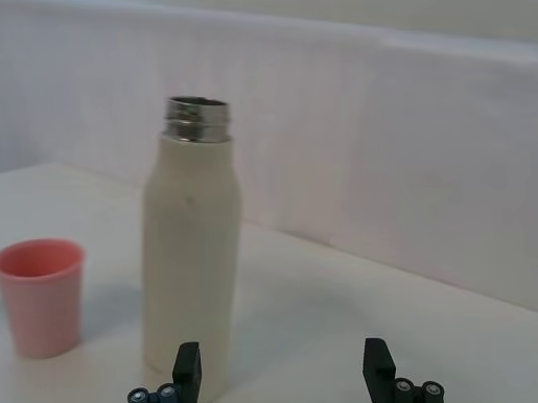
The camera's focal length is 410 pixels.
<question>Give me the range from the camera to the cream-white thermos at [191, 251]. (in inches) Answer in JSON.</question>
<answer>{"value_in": 10.2}</answer>
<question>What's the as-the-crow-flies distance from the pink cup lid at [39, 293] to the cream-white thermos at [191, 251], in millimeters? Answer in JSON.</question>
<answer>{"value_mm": 140}</answer>
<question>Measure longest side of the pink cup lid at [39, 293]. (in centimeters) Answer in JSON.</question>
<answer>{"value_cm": 10.0}</answer>
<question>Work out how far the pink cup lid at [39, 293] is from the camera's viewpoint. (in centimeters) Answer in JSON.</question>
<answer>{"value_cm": 31.0}</answer>
